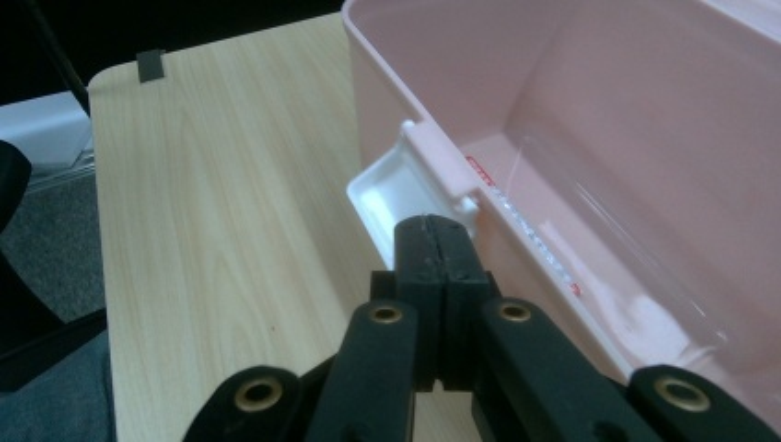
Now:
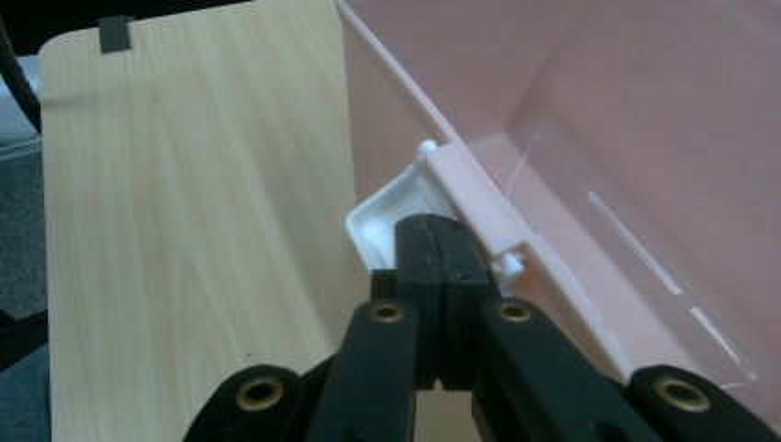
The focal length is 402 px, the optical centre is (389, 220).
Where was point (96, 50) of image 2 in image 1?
[135, 80]
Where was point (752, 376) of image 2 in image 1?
[724, 337]
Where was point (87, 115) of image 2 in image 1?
[130, 135]
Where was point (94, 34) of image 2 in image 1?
[133, 66]
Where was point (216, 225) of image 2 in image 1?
[242, 222]
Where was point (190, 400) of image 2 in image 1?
[224, 366]
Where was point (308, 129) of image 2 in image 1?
[319, 138]
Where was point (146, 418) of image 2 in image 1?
[188, 381]
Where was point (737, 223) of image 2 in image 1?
[699, 196]
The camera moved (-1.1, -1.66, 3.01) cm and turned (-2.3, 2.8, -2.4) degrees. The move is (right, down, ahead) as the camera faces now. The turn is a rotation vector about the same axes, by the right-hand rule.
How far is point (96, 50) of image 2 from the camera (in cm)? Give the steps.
In image 1: (135, 80)
Lens distortion: small
With the camera's turn undone = (135, 80) rotated by (2.3, -2.8, 2.4) degrees = (109, 45)
Shift in x = 109 − 96 = 13 px
Pixels from centre = 109 − 389 = -280 px
Depth = (focal length × move right − pixels from centre × move ahead) / shift = (402 × (-1.1) − (-280) × 3.01) / 13 = (-442.2 − (-842.8)) / 13 = 400.6 / 13 = 30.8 cm
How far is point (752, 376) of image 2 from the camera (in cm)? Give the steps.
In image 1: (724, 337)
Lens distortion: small
With the camera's turn undone = (724, 337) rotated by (2.3, -2.8, 2.4) degrees = (684, 328)
Shift in x = 684 − 752 = -68 px
Pixels from centre = 684 − 389 = 295 px
Depth = (focal length × move right − pixels from centre × move ahead) / shift = (402 × (-1.1) − 295 × 3.01) / (-68) = (-442.2 − 887.95) / (-68) = -1330.15 / (-68) = 19.6 cm
